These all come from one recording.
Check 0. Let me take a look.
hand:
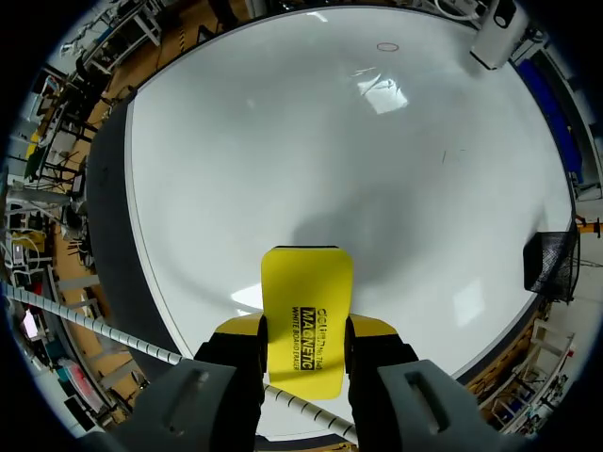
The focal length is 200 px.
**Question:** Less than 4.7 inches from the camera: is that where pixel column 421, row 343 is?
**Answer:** no

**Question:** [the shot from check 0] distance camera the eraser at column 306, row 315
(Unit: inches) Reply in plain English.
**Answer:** Its depth is about 3.6 inches.

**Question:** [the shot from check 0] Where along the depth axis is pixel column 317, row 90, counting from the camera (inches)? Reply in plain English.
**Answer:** Roughly 6.4 inches.

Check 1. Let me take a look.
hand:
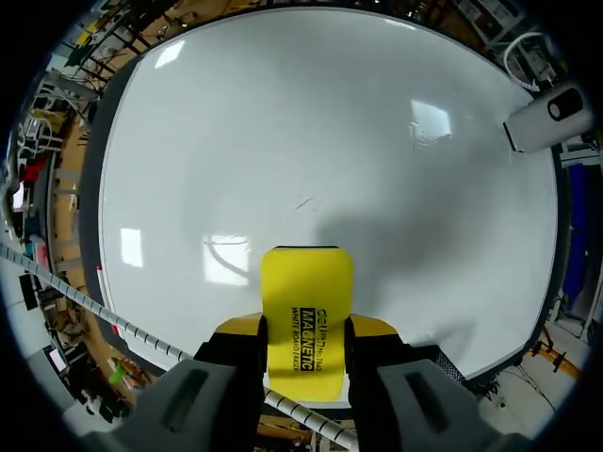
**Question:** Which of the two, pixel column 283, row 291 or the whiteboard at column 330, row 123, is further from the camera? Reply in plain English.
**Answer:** That would be the whiteboard at column 330, row 123.

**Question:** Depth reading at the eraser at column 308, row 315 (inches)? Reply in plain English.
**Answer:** The depth is 3.7 inches.

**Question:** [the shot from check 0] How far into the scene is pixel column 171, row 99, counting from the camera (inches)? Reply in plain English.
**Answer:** Close to 6.8 inches.

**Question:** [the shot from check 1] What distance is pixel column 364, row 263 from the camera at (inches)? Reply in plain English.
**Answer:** Its depth is about 7.0 inches.

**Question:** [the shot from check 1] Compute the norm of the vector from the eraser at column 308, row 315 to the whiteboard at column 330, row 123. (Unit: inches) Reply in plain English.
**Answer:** Looks like 6.4 inches.

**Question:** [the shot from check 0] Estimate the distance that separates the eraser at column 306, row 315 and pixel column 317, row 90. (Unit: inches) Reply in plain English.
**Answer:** About 7.7 inches.

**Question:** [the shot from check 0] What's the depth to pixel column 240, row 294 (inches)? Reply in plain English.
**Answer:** Maybe 6.4 inches.

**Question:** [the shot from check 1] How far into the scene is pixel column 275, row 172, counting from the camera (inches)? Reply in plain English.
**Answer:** It's about 6.9 inches away.

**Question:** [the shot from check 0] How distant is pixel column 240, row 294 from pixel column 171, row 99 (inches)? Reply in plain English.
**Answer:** It's about 10.2 inches.

